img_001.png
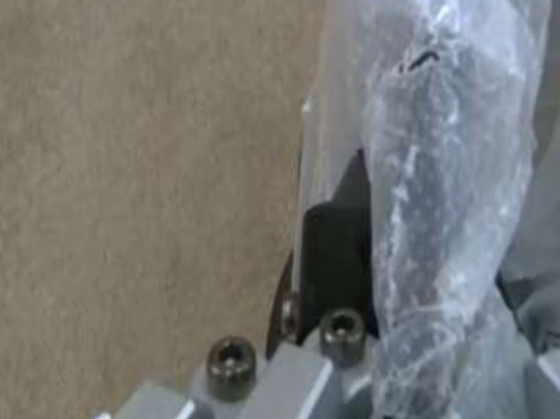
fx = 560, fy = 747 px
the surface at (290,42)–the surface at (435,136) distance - 0.38 m
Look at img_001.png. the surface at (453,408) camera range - 0.09 m
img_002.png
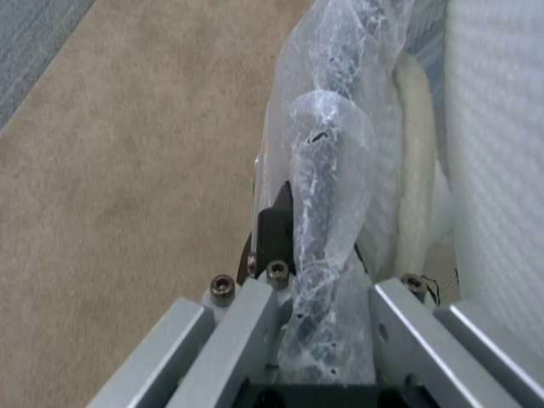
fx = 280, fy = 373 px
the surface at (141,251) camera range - 0.45 m
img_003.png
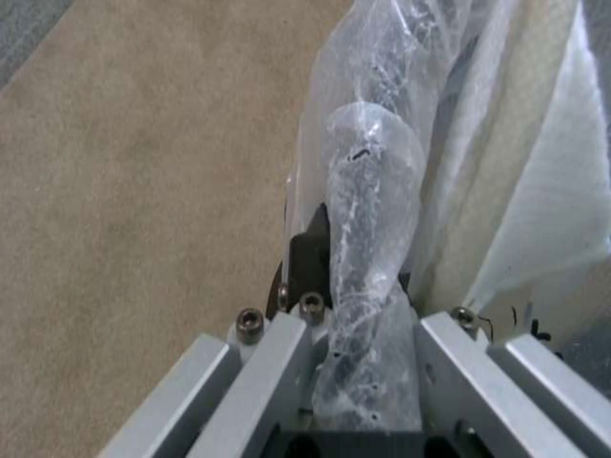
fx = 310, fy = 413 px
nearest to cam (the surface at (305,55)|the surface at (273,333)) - the surface at (273,333)
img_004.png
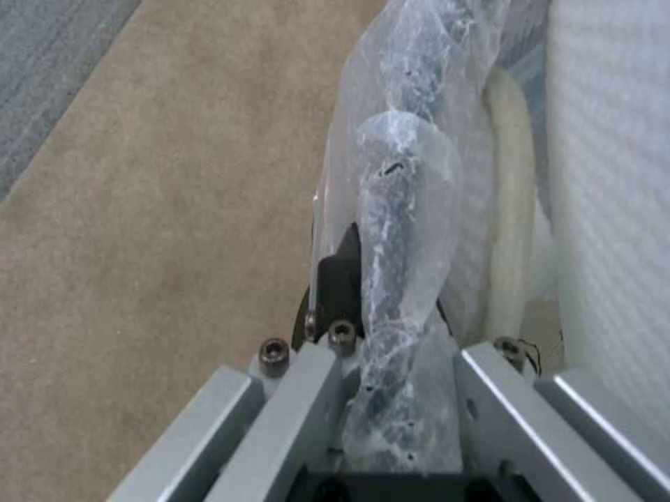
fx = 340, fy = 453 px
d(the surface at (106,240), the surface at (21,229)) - 0.12 m
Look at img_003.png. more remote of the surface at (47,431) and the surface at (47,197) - the surface at (47,197)
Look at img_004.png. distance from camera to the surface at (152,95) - 0.58 m
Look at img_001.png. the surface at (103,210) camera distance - 0.43 m
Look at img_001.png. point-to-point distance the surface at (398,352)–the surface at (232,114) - 0.37 m
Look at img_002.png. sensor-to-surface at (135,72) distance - 0.60 m
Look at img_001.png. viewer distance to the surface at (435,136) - 0.09 m
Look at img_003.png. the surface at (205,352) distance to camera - 0.08 m
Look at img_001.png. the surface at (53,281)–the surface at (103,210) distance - 0.05 m
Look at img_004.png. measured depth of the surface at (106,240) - 0.47 m
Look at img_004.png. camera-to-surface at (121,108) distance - 0.56 m
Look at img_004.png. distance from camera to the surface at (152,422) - 0.39 m
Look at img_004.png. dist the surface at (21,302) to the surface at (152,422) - 0.22 m
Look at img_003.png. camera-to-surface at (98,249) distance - 0.46 m
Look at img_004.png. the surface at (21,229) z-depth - 0.46 m
